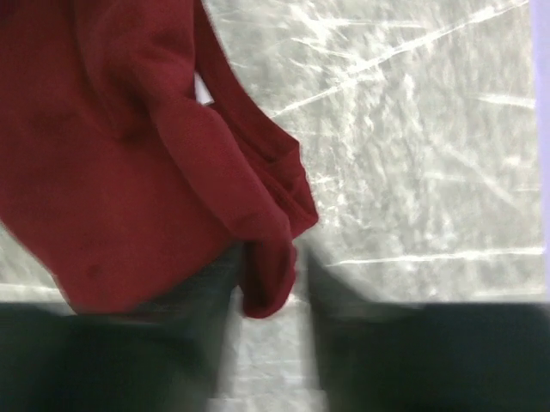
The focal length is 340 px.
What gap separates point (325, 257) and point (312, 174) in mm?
166

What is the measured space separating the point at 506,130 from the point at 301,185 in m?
0.205

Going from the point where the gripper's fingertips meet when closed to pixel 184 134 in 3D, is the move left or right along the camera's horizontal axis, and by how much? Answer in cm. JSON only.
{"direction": "left", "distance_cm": 4.8}

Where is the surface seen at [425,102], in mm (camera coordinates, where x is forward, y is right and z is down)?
(288, 124, -87)

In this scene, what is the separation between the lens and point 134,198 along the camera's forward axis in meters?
0.229

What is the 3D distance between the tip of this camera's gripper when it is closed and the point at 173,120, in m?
0.093

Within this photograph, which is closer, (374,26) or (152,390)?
(152,390)

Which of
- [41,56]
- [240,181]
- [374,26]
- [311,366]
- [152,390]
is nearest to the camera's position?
[152,390]

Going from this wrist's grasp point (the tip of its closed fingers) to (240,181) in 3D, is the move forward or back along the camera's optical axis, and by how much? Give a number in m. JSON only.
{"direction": "forward", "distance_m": 0.033}

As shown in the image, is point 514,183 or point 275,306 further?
point 514,183

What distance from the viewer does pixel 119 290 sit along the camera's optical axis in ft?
0.777

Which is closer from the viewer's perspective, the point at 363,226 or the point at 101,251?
the point at 101,251

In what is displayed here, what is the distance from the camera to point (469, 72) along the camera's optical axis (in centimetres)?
29.2

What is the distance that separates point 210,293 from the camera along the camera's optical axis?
0.349 feet

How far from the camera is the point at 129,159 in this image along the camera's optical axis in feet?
0.740

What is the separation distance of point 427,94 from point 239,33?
6.46 inches

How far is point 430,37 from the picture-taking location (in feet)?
0.914

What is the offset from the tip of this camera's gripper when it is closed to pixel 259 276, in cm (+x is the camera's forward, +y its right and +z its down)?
(3.3, -0.7, 2.1)

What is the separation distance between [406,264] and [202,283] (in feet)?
0.845

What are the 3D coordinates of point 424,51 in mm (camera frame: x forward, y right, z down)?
(280, 120, -127)

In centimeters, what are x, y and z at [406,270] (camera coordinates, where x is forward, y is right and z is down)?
(31.3, 11.6, 6.2)

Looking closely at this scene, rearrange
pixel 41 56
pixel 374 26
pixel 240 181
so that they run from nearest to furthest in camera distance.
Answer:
pixel 240 181 → pixel 41 56 → pixel 374 26

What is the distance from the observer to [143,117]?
0.701ft

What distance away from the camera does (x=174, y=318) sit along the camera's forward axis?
73mm

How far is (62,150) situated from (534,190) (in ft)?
1.335

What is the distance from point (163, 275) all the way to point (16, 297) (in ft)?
0.361

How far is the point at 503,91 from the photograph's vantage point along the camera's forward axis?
303 mm
